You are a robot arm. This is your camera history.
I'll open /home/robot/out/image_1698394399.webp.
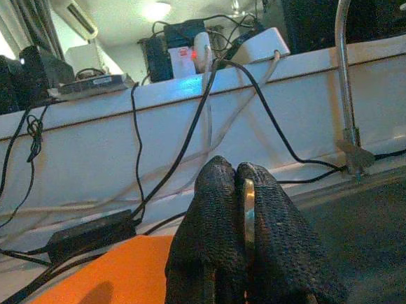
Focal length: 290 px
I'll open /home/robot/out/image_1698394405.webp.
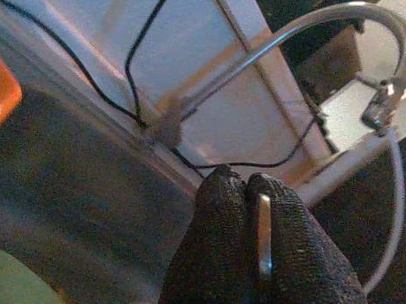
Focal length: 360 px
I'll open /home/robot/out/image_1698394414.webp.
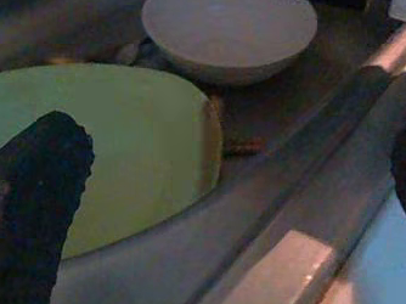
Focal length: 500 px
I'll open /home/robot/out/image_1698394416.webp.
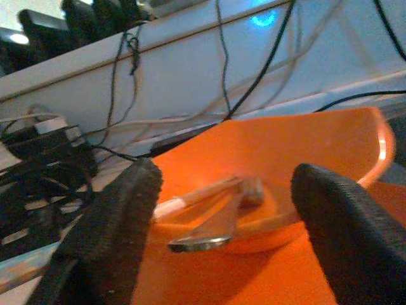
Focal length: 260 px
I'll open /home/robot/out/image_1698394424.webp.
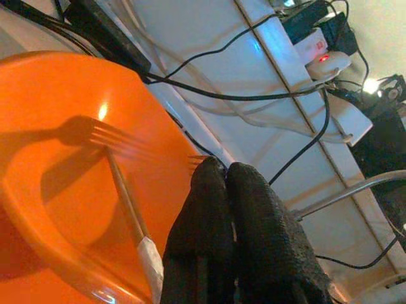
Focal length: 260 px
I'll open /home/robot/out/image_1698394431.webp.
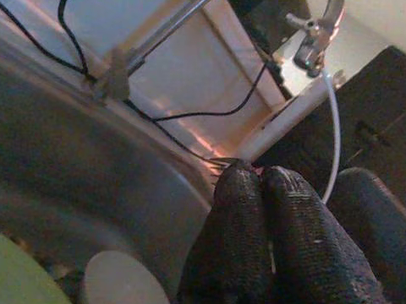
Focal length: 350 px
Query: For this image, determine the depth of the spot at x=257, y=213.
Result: 7.2 cm.
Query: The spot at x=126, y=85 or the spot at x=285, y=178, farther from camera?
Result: The spot at x=126, y=85.
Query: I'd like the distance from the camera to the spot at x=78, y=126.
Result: 46.5 cm.
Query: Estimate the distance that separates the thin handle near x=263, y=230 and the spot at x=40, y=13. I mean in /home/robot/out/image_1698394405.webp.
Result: 41.1 cm.
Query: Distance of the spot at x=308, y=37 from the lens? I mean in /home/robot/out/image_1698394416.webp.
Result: 41.7 cm.
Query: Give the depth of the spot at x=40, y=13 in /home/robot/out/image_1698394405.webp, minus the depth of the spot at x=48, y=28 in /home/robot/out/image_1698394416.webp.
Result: -14.2 cm.
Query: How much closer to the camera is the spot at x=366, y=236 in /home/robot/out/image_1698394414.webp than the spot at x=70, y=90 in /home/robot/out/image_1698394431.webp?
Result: 30.3 cm.
